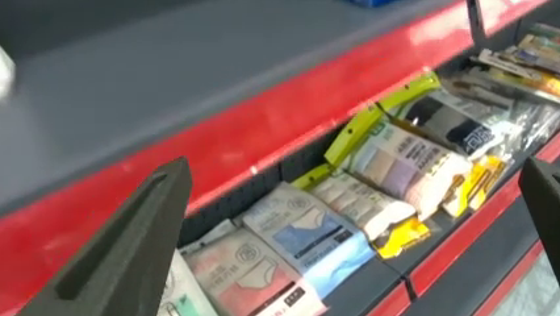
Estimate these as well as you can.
Find the difference in distance from the camera, pixel x=371, y=250 versus pixel x=201, y=119.
=> 41.6 centimetres
depth of pixel x=155, y=79
=> 27.9 centimetres
From where the camera is, is pixel x=70, y=63 the more distant one compared to pixel x=509, y=216?
=> no
